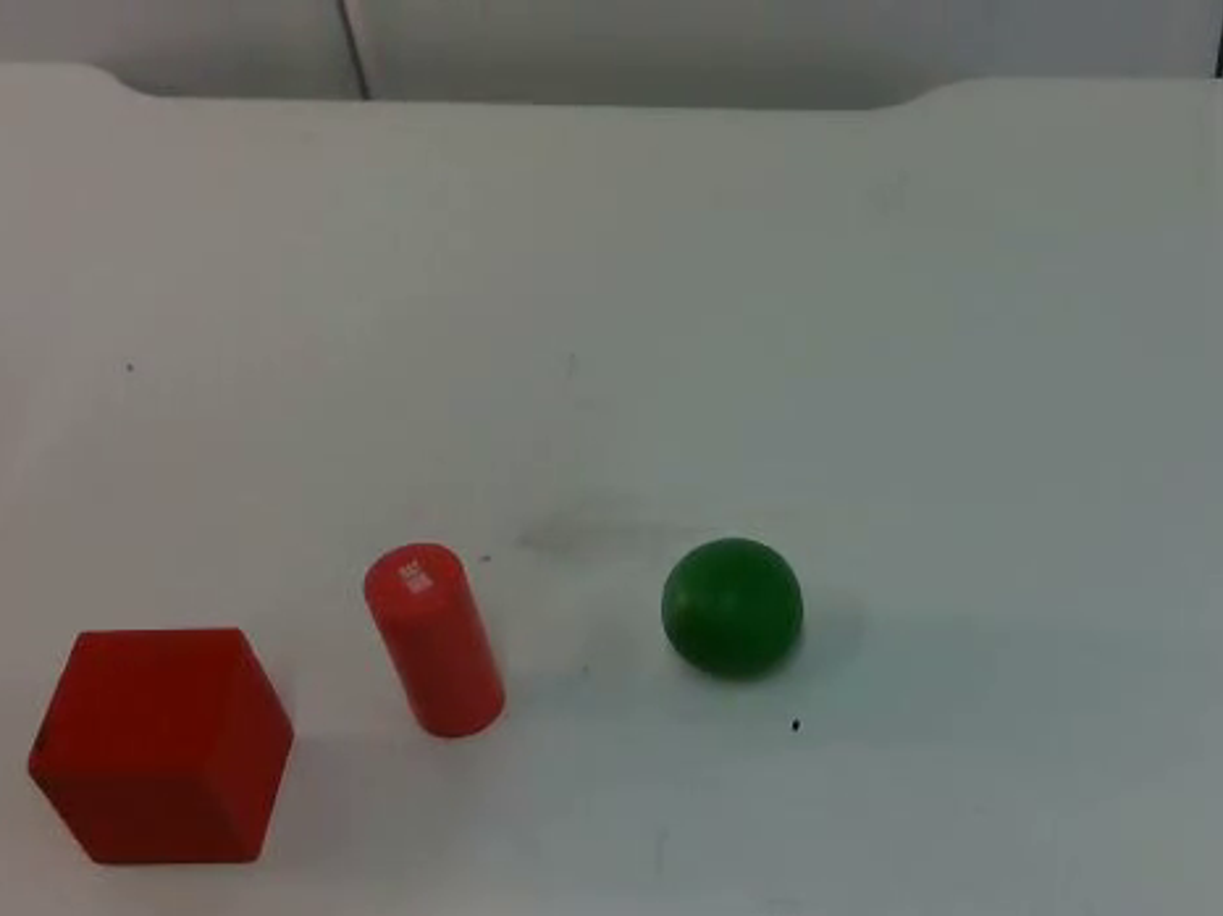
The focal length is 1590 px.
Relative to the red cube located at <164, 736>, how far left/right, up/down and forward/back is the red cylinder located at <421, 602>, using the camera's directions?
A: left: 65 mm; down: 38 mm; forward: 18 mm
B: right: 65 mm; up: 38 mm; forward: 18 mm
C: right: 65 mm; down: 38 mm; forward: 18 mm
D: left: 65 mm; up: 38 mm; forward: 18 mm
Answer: B
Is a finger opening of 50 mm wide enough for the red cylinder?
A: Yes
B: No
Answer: A
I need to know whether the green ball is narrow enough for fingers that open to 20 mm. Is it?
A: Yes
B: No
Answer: B
